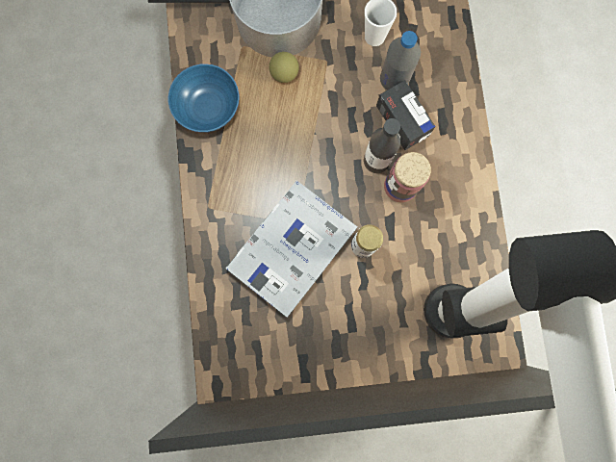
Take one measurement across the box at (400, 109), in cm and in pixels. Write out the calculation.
Real size ≈ 12.8 cm
Edges: (388, 89), (421, 140)
Size in pixels = sqrt((421 - 388)^2 + (140 - 89)^2) = 61 px
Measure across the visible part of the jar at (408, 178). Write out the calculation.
Real size ≈ 7.3 cm
Edges: (394, 164), (420, 190)
Size in pixels = sqrt((420 - 394)^2 + (190 - 164)^2) = 37 px
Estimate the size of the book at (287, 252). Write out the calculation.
Real size ≈ 24.1 cm
Edges: (256, 292), (327, 203)
Size in pixels = sqrt((327 - 256)^2 + (292 - 203)^2) = 114 px
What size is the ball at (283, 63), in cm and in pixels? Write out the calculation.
Real size ≈ 6.2 cm
Edges: (283, 52), (283, 82)
Size in pixels = 82 - 52 = 30 px
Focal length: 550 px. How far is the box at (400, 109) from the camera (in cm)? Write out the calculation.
Distance from the camera = focal length * real size / size in pixels = 550 * 12.8 / 61 = 115.4 cm
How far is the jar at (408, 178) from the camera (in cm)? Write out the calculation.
Distance from the camera = focal length * real size / size in pixels = 550 * 7.3 / 37 = 108.5 cm
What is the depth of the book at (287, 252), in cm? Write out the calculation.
Distance from the camera = focal length * real size / size in pixels = 550 * 24.1 / 114 = 116.3 cm
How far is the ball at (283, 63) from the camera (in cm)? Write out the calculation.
Distance from the camera = focal length * real size / size in pixels = 550 * 6.2 / 30 = 113.7 cm
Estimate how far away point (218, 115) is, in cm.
124.4
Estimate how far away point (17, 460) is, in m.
1.741
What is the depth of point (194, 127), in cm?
121.9
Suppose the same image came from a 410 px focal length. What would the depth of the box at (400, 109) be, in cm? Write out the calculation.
Distance from the camera = focal length * real size / size in pixels = 410 * 12.8 / 61 = 86.0 cm
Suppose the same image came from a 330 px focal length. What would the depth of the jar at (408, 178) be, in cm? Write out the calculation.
Distance from the camera = focal length * real size / size in pixels = 330 * 7.3 / 37 = 65.1 cm
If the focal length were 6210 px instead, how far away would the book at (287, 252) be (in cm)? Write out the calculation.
Distance from the camera = focal length * real size / size in pixels = 6210 * 24.1 / 114 = 1312.8 cm
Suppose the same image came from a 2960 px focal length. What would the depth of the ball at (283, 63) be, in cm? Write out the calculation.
Distance from the camera = focal length * real size / size in pixels = 2960 * 6.2 / 30 = 611.7 cm
